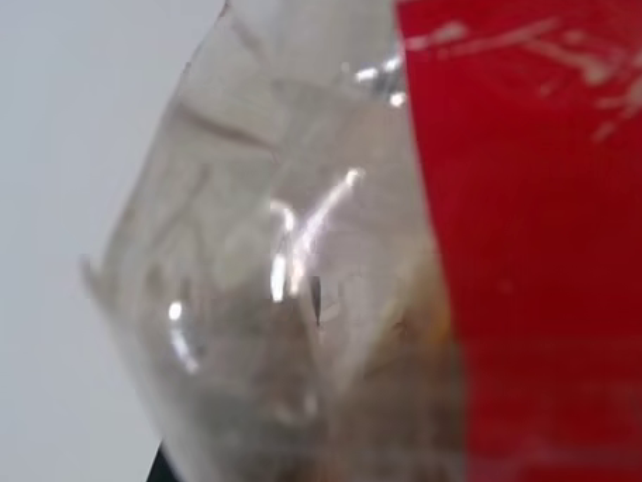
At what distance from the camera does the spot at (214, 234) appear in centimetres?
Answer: 21.0 cm
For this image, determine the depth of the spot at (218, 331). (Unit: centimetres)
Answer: 19.2 cm
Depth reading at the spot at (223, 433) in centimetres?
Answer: 17.5 cm
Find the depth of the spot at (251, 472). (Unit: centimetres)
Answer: 16.1 cm
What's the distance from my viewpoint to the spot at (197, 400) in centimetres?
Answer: 18.3 cm
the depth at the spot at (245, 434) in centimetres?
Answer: 17.3 cm
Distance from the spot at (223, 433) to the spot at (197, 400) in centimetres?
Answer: 1.5 cm
